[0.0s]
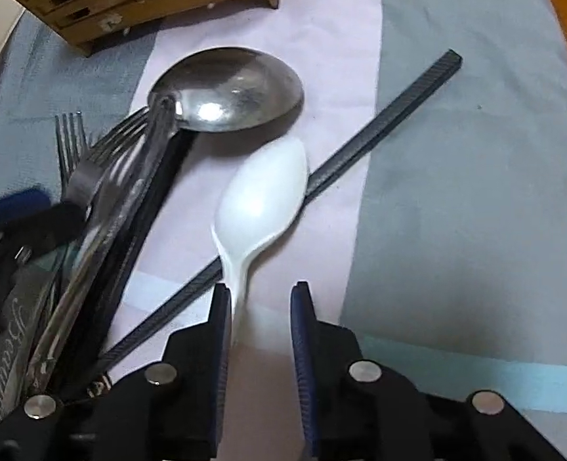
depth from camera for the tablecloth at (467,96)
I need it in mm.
139 millimeters
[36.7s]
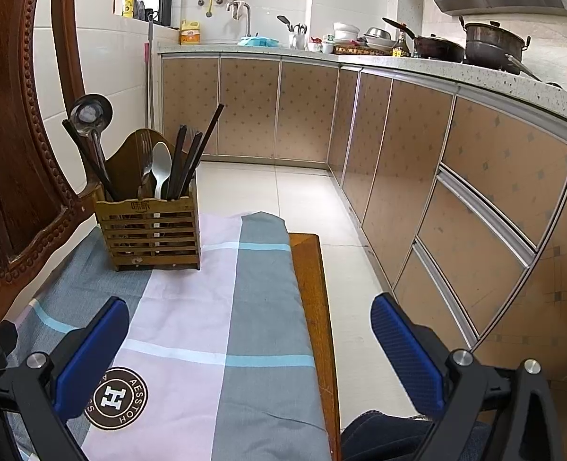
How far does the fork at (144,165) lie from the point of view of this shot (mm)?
359 millimeters
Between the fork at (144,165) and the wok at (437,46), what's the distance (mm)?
1270 millimeters
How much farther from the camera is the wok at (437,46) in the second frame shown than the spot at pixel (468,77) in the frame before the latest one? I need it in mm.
814 millimeters
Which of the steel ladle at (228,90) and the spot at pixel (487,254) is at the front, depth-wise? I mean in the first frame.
The spot at pixel (487,254)
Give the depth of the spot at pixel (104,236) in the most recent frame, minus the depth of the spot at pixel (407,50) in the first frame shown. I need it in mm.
204 millimeters
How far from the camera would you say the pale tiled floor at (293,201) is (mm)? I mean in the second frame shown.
1543 millimeters
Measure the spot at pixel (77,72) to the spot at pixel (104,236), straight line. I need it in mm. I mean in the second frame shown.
281 millimeters
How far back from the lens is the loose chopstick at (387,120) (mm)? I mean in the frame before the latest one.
146 millimeters
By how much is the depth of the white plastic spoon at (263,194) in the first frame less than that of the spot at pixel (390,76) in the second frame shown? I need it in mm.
805 millimeters
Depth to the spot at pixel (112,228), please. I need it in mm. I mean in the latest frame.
350 millimeters
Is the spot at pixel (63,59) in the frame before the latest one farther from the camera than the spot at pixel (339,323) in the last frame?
No
